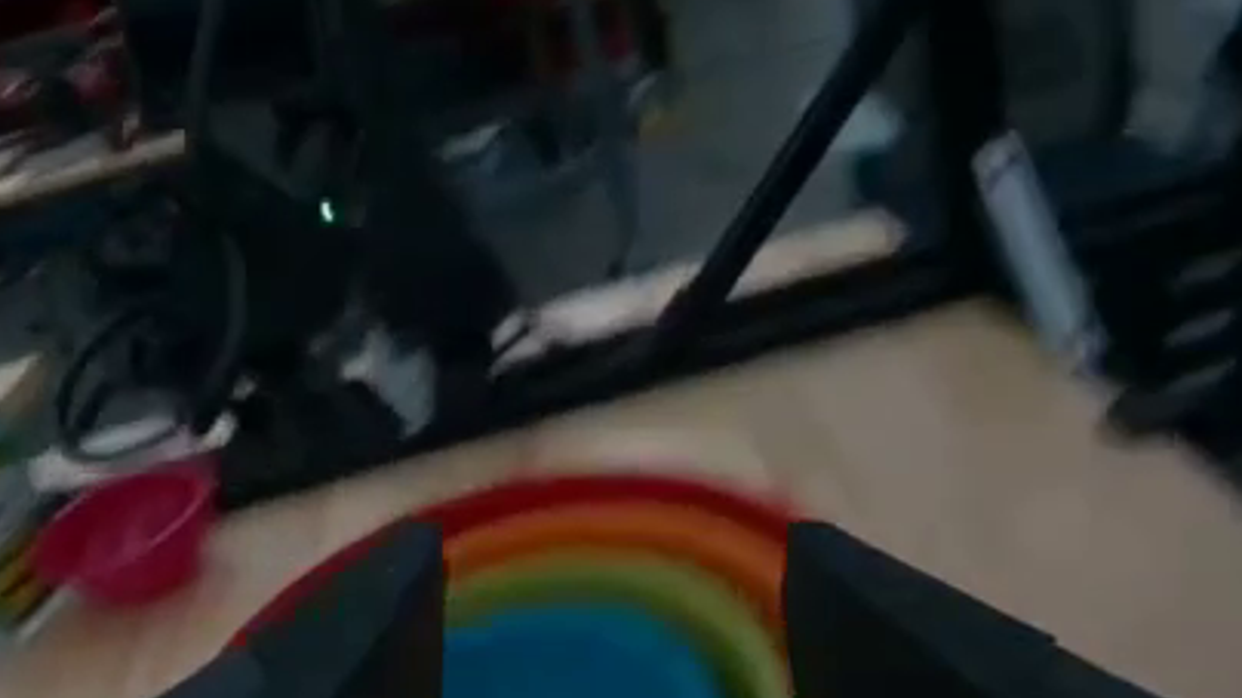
Question: With the gripper at the image centre, which of its sides is more likely to bump the pink bowl @ (127, 533), right or left?
Answer: Left

Question: If this photo were flipped top-to-bottom, on which side would the pink bowl @ (127, 533) appear, right or left?
Answer: Left

